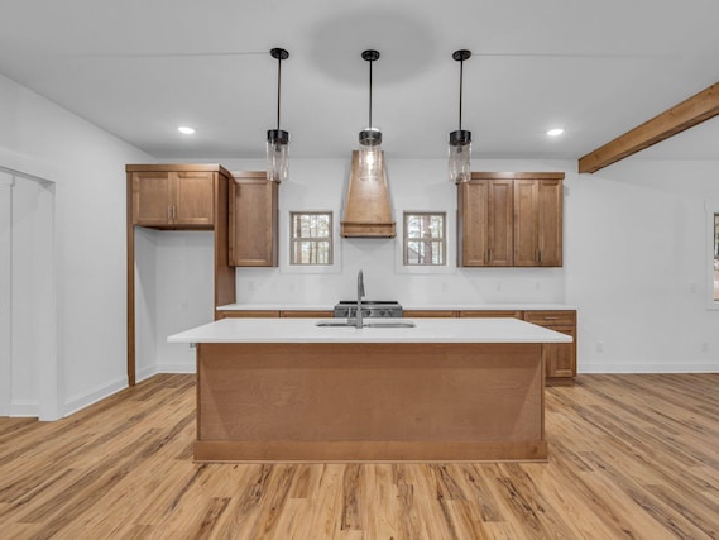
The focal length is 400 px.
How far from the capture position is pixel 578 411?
3.61 metres

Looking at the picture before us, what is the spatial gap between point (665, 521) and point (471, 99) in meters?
3.11

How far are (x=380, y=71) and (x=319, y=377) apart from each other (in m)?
2.21

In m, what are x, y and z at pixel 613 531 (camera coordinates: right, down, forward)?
(1.25, 1.28, 1.93)

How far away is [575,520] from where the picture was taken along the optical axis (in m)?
2.03

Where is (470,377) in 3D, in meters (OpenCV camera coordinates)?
(0.74, 0.71, 2.64)

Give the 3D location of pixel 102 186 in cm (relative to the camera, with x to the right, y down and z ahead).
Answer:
(-262, -85, 416)

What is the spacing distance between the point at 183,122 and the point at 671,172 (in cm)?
586

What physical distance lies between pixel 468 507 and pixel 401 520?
0.39m

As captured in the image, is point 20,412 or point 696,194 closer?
point 20,412

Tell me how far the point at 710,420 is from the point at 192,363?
5.42 meters

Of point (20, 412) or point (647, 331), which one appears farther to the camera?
point (647, 331)

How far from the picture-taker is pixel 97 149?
409cm

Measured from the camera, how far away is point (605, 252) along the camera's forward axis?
5074mm

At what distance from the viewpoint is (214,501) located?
2.25 metres

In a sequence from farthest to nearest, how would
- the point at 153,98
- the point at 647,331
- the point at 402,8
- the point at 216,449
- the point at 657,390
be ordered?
the point at 647,331 > the point at 657,390 > the point at 153,98 > the point at 216,449 > the point at 402,8

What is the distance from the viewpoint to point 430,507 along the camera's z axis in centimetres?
215

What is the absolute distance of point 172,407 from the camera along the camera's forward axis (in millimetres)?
3808

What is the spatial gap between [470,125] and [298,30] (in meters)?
2.11

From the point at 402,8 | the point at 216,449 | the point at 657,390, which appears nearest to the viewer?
the point at 402,8

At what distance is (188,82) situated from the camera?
3.16m

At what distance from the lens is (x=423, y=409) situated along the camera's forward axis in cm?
264

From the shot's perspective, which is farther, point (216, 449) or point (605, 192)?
point (605, 192)
